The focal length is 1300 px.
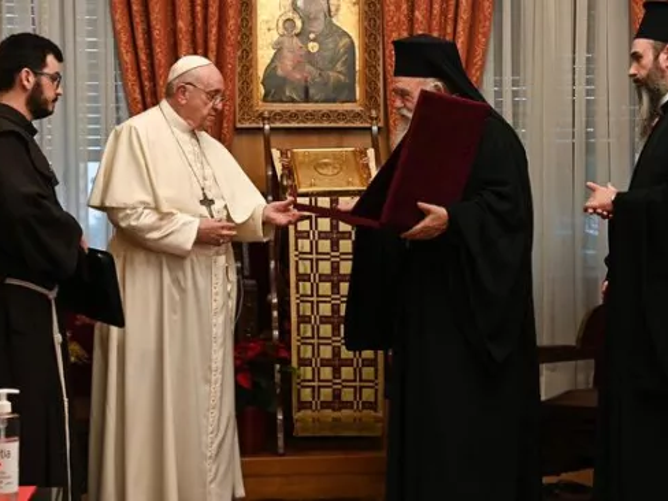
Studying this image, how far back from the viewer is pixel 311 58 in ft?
23.7

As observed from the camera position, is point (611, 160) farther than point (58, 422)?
Yes

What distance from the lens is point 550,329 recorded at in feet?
24.2

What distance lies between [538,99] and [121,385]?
3013 mm

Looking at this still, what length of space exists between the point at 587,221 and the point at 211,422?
2.80 m

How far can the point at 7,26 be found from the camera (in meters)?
6.92

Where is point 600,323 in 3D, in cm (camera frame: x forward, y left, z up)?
(684, -139, -38)

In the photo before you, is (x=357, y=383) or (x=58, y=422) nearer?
(x=58, y=422)

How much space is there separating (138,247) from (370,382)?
4.91 feet

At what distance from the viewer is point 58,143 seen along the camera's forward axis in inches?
274

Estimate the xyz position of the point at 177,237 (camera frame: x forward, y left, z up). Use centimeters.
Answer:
(547, 66, 5)

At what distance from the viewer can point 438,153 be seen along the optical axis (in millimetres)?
4785

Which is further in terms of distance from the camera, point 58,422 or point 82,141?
point 82,141

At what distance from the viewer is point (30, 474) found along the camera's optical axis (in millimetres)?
4747

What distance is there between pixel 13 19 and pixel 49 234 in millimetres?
2594

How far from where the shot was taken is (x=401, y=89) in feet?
16.6

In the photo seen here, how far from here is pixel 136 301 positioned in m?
5.61

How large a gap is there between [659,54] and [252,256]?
2.70 m

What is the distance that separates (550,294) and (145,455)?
2.76 meters

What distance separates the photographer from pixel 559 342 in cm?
739

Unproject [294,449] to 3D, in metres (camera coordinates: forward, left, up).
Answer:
(6.57, 0.20, -1.00)
